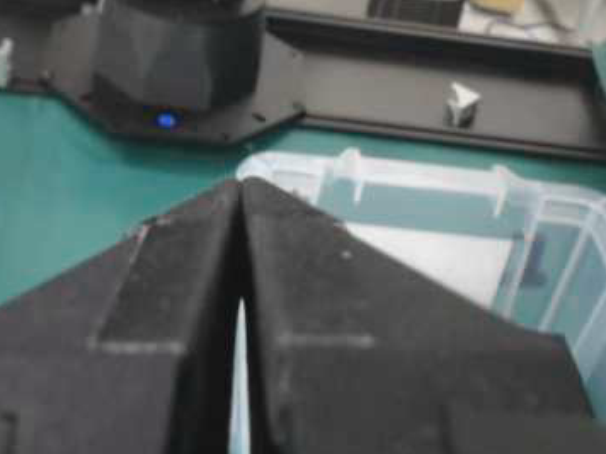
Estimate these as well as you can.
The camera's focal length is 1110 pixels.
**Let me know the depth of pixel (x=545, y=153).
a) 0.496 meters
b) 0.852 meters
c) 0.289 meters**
b) 0.852 meters

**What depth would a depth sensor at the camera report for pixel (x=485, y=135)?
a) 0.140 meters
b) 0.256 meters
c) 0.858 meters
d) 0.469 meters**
c) 0.858 meters

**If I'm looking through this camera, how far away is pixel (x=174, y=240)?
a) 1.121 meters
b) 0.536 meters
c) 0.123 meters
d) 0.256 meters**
c) 0.123 meters

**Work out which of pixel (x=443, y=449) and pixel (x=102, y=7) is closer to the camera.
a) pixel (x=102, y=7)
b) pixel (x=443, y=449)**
b) pixel (x=443, y=449)

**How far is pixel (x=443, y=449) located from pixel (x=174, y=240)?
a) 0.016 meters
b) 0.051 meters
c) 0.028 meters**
b) 0.051 meters

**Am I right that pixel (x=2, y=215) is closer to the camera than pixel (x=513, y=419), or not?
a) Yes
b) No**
b) No

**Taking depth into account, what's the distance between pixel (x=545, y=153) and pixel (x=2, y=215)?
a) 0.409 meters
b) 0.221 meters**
a) 0.409 meters

